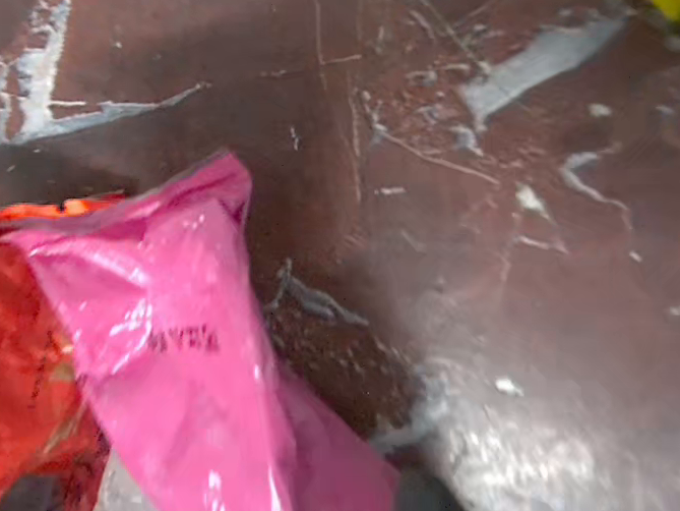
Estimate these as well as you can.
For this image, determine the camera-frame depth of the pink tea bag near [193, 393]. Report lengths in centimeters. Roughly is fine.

14

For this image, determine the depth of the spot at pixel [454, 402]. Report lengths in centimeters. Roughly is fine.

17

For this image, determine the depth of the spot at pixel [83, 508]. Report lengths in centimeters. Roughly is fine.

17

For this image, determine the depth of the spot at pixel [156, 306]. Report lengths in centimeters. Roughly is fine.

14

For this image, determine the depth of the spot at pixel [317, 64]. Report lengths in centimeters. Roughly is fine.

16

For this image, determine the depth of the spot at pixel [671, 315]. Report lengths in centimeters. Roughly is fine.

16

